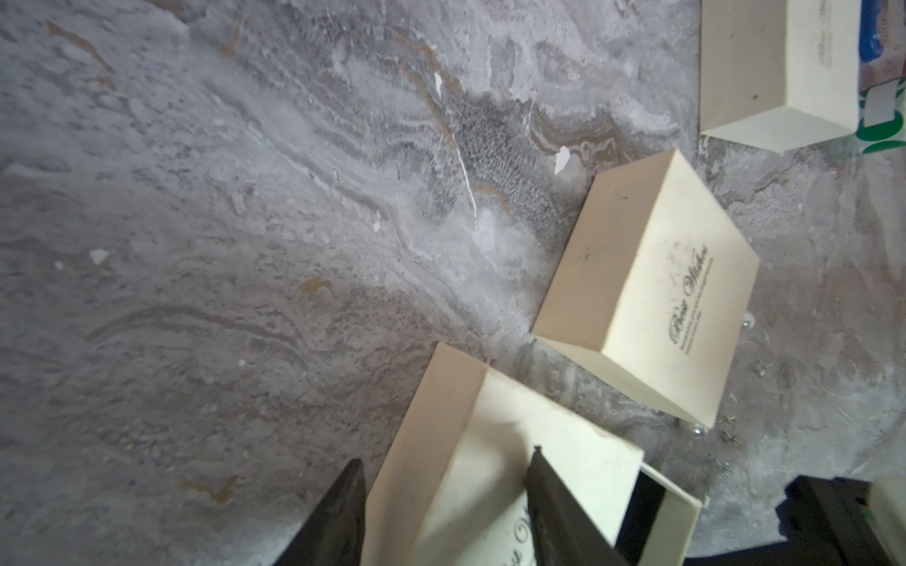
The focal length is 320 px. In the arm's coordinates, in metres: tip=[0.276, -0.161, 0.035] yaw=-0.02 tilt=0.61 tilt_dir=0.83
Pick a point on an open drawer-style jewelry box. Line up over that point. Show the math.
Open drawer-style jewelry box: at (495, 489)
Where the gripper would land: (444, 469)
Gap right in the picture: about 0.010 m
Gap up in the picture: about -0.002 m
Picture right, in the arm's axes = (cos(yaw), sin(yaw)) = (cos(-0.02), sin(-0.02)) = (1.000, -0.020)
Picture up, in the arm's axes = (-sin(yaw), cos(yaw)) = (0.020, 1.000)
Move = gap right * picture right + gap up * picture up = 0.010 * (1.000, -0.020) + (-0.002) * (0.020, 1.000) = (0.010, -0.002) m
Target = tip + move = (0.276, -0.161) + (0.010, -0.002) = (0.286, -0.163) m
Distance to move = sqrt(0.010^2 + (-0.002)^2) = 0.010 m
Lined up before moving (within 0.02 m)? 0.010 < 0.02, so yes
